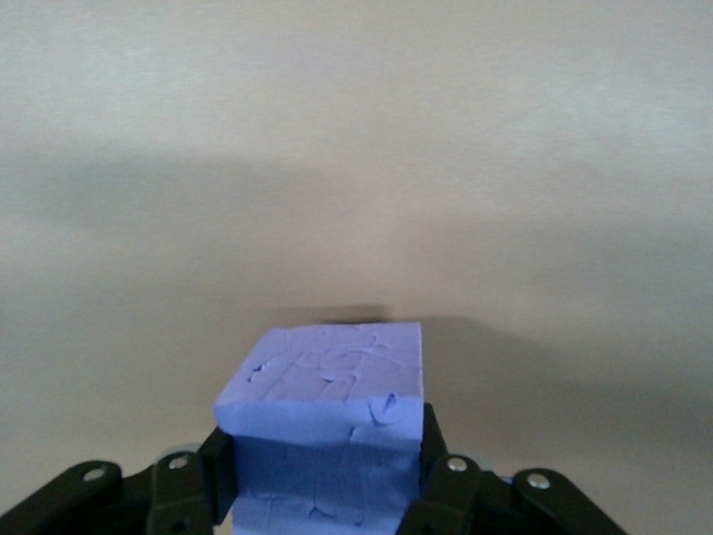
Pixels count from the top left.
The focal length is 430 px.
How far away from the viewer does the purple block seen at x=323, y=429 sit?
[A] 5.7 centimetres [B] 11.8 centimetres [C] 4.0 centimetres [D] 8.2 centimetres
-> [B] 11.8 centimetres
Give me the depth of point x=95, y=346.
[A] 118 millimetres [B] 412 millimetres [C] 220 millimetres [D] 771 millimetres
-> [C] 220 millimetres
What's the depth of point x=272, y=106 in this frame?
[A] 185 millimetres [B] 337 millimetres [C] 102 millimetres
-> [A] 185 millimetres
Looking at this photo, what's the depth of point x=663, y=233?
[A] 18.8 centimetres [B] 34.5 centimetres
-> [A] 18.8 centimetres
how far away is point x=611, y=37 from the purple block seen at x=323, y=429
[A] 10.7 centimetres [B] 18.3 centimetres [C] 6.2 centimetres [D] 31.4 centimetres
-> [B] 18.3 centimetres
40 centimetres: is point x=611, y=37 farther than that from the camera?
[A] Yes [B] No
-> [B] No
